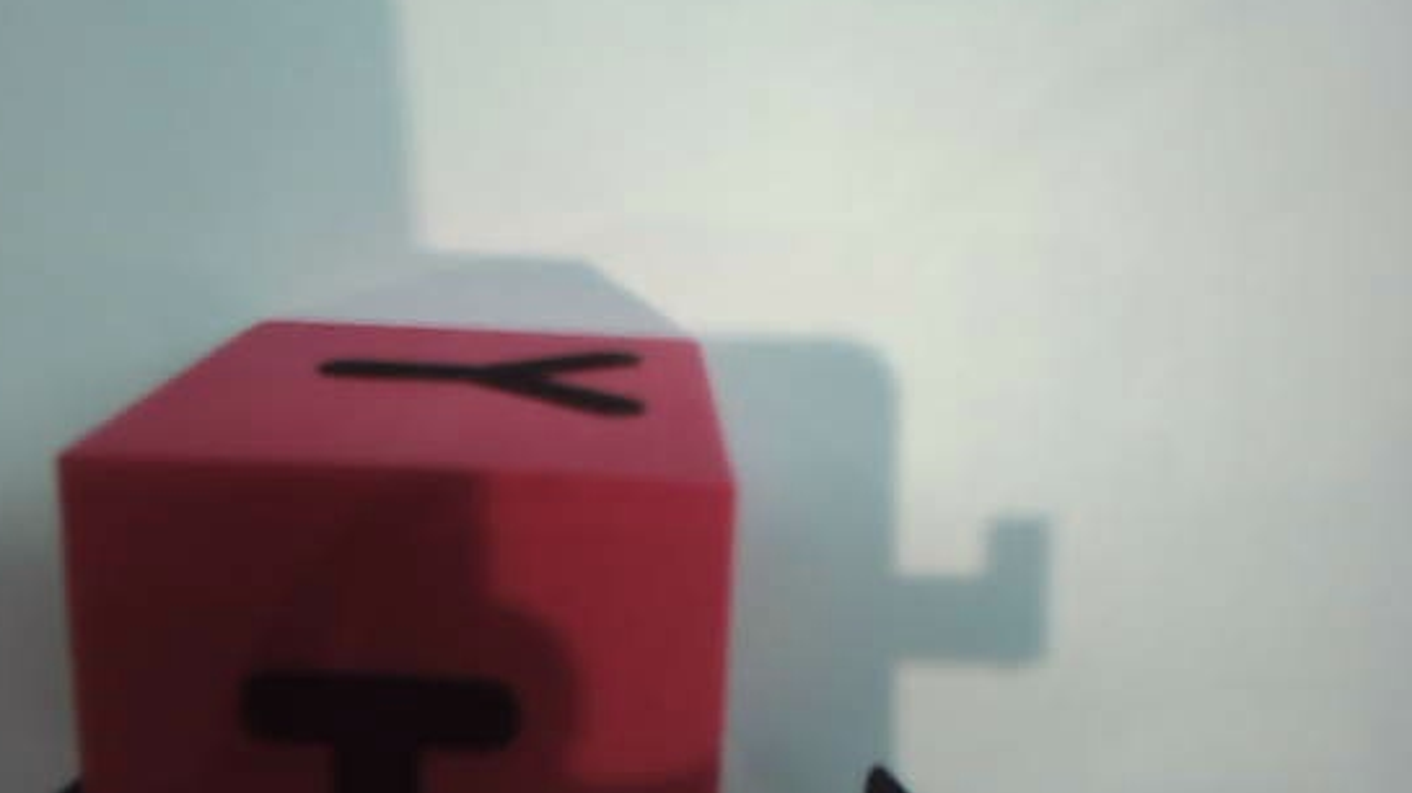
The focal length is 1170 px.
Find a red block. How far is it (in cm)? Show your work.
Pixel: (395, 576)
Opposite edges: (73, 640), (724, 640)
Apparent size = 724 − 73 = 651 px
Physical size ≈ 4.6 cm
Distance = focal length × physical size ÷ apparent size = 1170 × 4.6 ÷ 651 = 8.3 cm
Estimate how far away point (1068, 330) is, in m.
0.133
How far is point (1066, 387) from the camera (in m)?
0.134
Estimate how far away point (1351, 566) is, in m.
0.138
